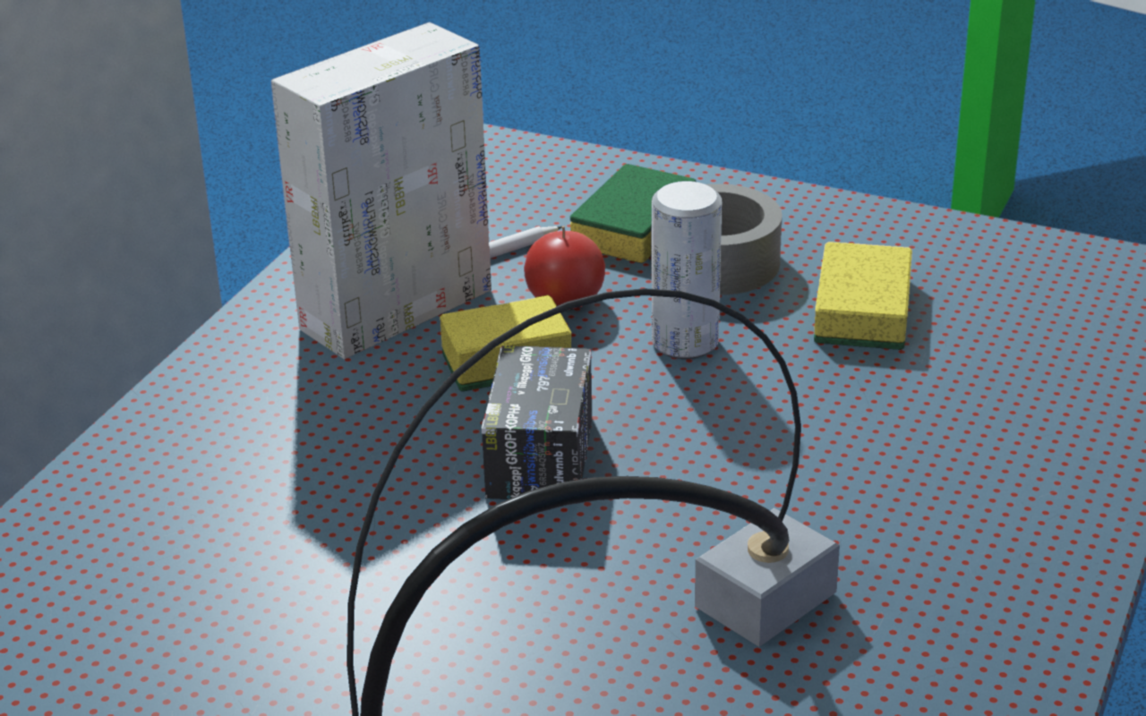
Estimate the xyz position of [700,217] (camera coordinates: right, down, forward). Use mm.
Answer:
(96, -105, 1495)

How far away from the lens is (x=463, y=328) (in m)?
1.543

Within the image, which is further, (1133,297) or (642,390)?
(1133,297)

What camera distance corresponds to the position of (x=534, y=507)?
3.351 feet

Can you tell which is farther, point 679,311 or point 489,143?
point 489,143

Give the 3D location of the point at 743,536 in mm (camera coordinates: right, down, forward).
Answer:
(112, 117, 1309)

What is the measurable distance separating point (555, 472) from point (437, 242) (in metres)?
0.277

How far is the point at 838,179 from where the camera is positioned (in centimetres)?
328.5

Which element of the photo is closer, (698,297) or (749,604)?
(698,297)

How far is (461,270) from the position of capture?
162.6 cm

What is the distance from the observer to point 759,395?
152.4cm

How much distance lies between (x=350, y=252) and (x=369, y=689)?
0.559 meters

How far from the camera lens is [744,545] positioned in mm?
1301

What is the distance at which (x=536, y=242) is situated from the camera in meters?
1.617

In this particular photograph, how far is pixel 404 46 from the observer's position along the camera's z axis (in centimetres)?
154.1

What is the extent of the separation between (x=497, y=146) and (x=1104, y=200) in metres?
1.619

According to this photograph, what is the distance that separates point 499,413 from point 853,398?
0.290 metres
